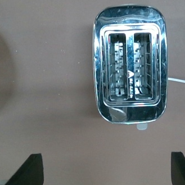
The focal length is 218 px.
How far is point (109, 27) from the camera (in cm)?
43.4
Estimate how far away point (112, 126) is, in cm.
63.7
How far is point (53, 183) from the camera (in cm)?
65.2
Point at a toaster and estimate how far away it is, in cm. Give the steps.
Location: (129, 64)
Endpoints: (130, 5), (130, 123)
Apparent span = 123 − 5 = 118 px
True span ≈ 24.1 cm
Distance = focal length × true span / apparent span = 218 × 24.1 / 118 = 44.5 cm
